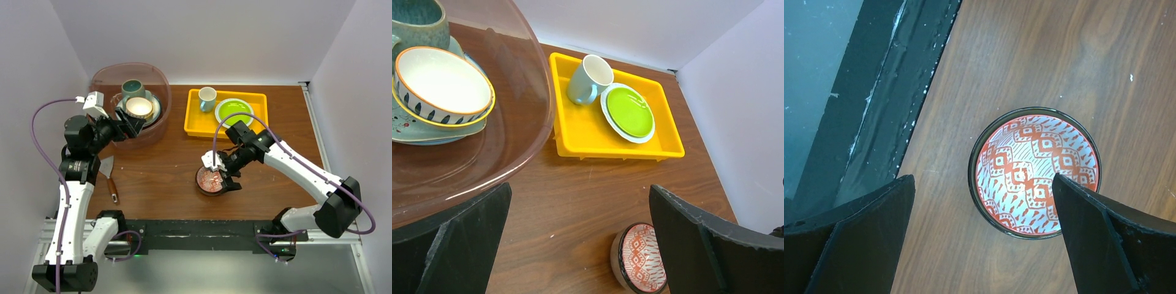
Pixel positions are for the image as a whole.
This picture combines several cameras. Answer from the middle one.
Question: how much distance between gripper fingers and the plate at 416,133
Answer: Estimated at 29.2 cm.

